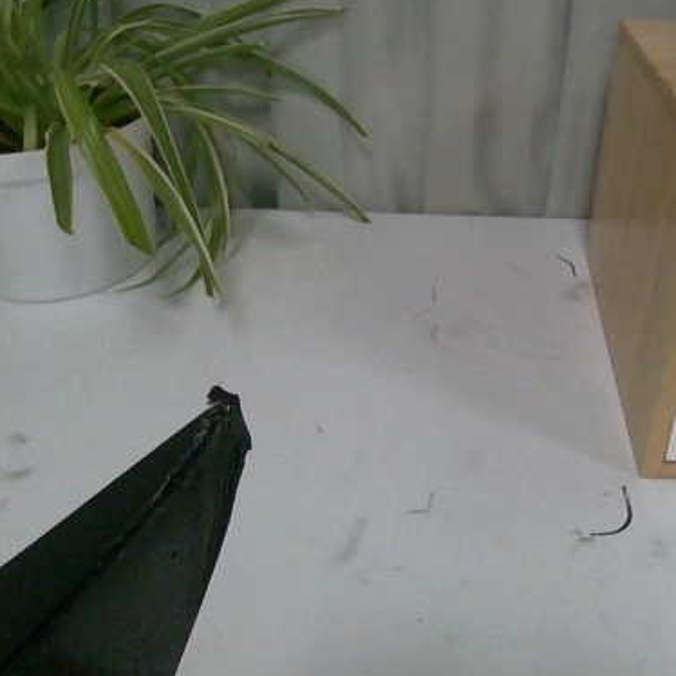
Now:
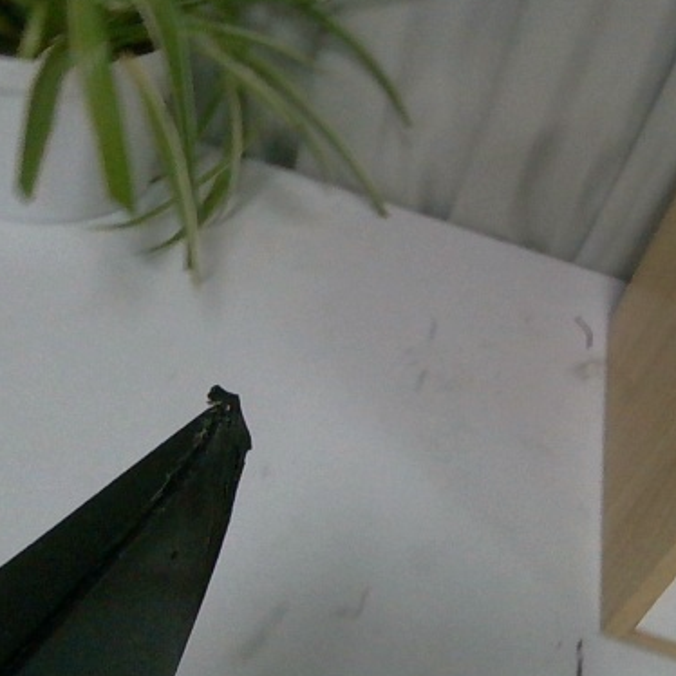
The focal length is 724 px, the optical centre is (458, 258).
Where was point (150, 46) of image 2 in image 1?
[131, 115]
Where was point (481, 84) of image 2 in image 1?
[416, 80]
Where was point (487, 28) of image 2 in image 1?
[406, 30]
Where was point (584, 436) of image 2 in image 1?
[588, 340]
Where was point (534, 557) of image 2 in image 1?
[567, 436]
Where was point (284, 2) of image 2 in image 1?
[231, 57]
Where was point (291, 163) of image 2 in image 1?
[274, 203]
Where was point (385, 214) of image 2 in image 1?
[367, 220]
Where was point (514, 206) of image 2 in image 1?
[476, 181]
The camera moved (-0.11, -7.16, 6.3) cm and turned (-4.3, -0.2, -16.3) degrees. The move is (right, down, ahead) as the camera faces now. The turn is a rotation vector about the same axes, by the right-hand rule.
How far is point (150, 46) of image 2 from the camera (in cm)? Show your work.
Same point in image 1: (131, 115)
Lens distortion: small
Corrected for the turn = (131, 115) rotated by (4.3, 0.2, 16.3) degrees = (189, -30)
Disparity in y = -30 - 46 = -76 px
Pixels from centre = -30 - 258 = -288 px
Depth = (focal length * move down - pixels from centre * move ahead) / disparity = (724 * (-7.16) - (-288) * 6.3) / (-76) = (-5183.84 - (-1814.4)) / (-76) = -3369.44 / (-76) = 44.3 cm
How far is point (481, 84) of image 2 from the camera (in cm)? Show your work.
Same point in image 1: (416, 80)
Lens distortion: small
Corrected for the turn = (416, 80) rotated by (4.3, 0.2, 16.3) degrees = (478, 17)
Disparity in y = 17 - 84 = -67 px
Pixels from centre = 17 - 258 = -241 px
Depth = (focal length * move down - pixels from centre * move ahead) / disparity = (724 * (-7.16) - (-241) * 6.3) / (-67) = (-5183.84 - (-1518.3)) / (-67) = -3665.54 / (-67) = 54.7 cm
